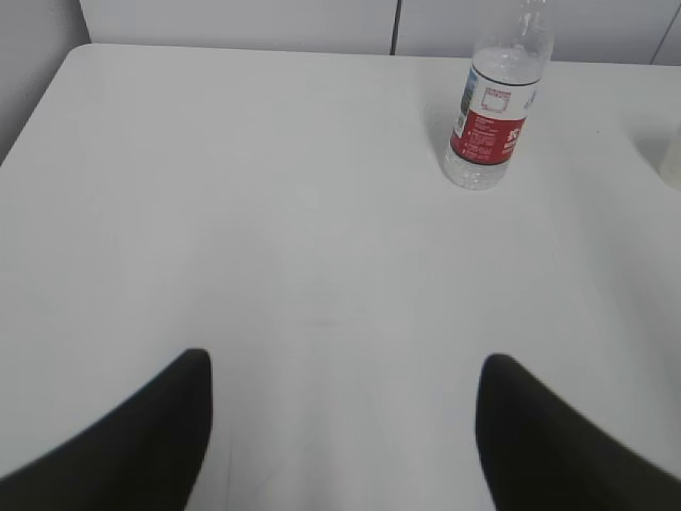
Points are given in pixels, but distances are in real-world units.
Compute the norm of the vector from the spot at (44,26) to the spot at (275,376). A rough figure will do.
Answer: 53 centimeters
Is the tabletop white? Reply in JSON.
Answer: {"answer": "yes"}
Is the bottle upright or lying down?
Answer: Upright
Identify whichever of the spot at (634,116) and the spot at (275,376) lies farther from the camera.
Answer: The spot at (634,116)
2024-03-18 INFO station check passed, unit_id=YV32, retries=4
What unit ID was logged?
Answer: The logged unit ID was YV32.
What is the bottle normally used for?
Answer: Holding drinks
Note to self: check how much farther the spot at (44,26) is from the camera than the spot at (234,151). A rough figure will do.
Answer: 9 centimeters
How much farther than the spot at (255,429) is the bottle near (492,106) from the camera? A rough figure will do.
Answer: 10 centimeters
